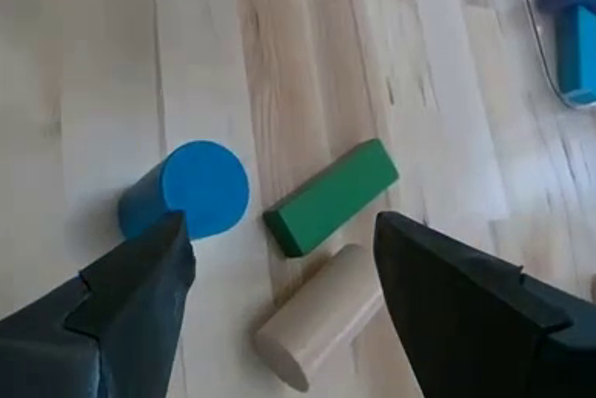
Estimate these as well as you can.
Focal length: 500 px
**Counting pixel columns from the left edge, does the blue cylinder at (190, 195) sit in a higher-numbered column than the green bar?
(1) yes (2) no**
2

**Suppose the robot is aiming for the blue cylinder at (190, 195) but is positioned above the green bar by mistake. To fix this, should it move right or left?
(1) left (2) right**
1

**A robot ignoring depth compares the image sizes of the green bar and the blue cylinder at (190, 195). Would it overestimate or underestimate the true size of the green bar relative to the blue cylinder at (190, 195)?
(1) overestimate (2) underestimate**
2

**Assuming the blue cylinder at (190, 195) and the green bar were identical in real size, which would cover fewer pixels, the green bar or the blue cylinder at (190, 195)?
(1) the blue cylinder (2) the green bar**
2

